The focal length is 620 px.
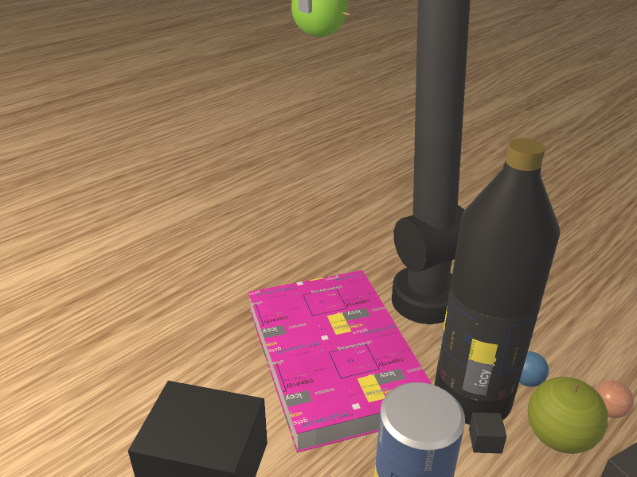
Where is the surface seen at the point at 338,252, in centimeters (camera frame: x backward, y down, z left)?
(-92.4, 2.1, -3.1)

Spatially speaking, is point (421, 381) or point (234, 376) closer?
point (421, 381)

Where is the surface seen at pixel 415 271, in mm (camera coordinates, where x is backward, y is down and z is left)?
(-756, 41, -119)

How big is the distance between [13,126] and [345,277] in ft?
2.842

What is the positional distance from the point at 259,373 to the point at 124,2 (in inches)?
71.73

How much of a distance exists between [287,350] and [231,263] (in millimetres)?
230

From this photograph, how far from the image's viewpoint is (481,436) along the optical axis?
0.619 meters

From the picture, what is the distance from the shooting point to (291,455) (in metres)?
0.631

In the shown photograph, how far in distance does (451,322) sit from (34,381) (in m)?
0.478

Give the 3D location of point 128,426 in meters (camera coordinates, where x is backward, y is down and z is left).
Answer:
(-0.660, 0.202, 0.204)

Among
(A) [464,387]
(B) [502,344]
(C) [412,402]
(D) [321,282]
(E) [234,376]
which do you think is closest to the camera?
(C) [412,402]

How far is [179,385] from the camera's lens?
0.614m

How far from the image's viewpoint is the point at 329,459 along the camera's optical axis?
0.627 m

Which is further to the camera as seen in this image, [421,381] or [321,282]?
[321,282]

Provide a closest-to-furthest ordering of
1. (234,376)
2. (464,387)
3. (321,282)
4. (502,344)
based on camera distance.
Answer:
(502,344)
(464,387)
(234,376)
(321,282)

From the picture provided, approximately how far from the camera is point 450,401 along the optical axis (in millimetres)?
549

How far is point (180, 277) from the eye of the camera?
0.873 metres

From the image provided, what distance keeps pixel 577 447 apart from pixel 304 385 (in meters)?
0.280

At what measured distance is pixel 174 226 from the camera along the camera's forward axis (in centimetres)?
97.9

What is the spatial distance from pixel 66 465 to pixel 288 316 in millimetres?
290

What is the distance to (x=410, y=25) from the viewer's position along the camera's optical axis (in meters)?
1.920

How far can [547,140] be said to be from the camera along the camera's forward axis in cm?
124.7

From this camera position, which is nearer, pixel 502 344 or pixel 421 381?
pixel 502 344
